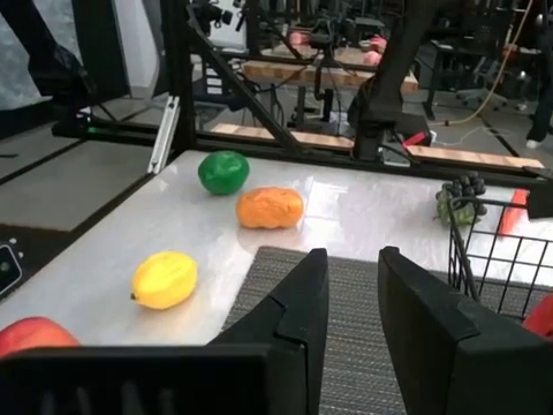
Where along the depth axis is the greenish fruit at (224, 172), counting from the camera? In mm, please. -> About 570 mm
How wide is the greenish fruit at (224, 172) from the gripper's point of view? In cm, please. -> About 7.5 cm
